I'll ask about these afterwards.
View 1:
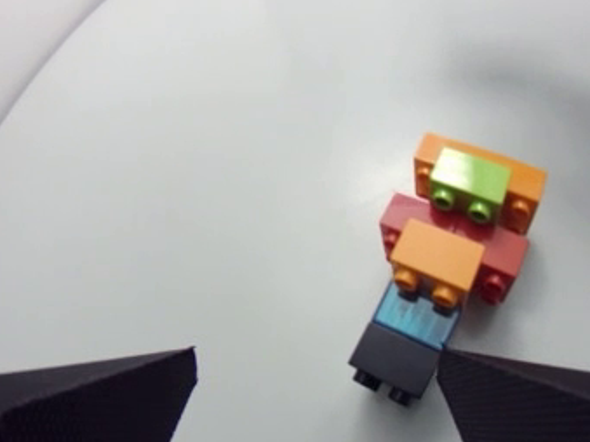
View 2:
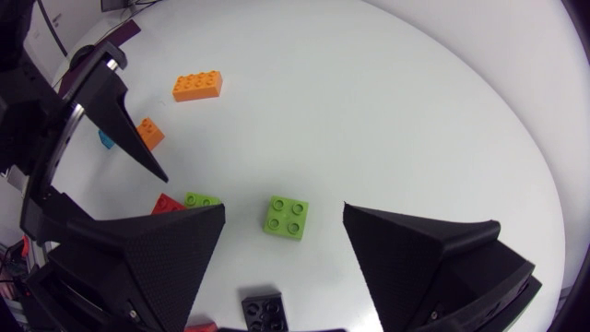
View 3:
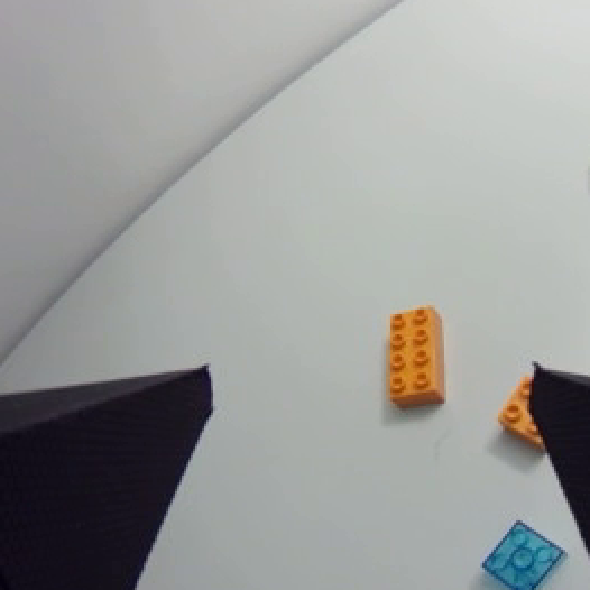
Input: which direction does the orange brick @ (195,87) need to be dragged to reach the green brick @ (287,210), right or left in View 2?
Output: right
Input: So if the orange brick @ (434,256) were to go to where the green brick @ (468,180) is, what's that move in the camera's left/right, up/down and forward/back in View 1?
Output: right: 0.019 meters; up: 0.030 meters; forward: 0.010 meters
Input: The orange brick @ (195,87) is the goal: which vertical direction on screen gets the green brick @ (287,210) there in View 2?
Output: up
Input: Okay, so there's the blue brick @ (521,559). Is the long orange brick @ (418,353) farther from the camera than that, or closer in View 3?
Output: farther
